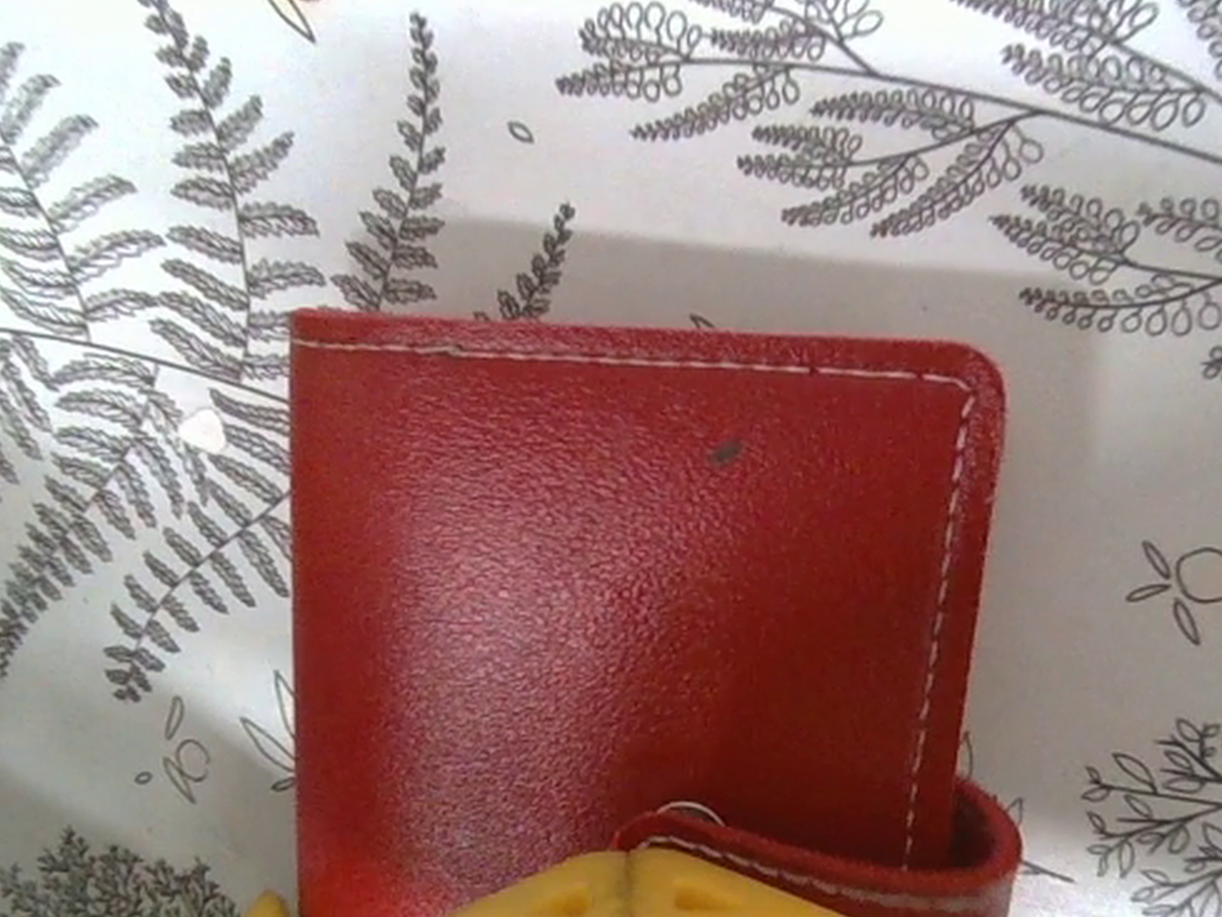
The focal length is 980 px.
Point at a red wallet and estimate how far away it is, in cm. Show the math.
Position in the image: (635, 583)
Endpoints: (295, 643), (969, 645)
Span in the image = √((969 − 295)² + (645 − 643)²) = 674 px
True span ≈ 7.2 cm
Distance from the camera = focal length × true span / span in the image = 980 × 7.2 / 674 = 10.5 cm
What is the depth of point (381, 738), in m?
0.107
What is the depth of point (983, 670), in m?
0.105
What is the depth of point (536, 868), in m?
0.105
